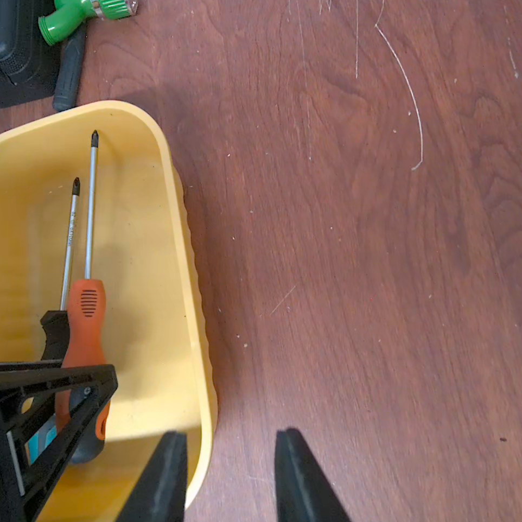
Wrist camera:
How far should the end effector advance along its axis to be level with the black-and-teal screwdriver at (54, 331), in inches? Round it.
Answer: about 6 in
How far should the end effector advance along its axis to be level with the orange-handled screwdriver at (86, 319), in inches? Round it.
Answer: about 5 in
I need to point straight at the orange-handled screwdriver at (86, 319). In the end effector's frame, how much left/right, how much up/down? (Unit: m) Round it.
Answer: 0.10 m left / 0.07 m down
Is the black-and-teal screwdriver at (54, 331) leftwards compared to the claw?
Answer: yes
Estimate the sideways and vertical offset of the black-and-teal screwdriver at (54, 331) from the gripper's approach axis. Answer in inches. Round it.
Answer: 5 in left / 3 in down
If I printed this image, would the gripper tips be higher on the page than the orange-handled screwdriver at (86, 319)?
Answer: no
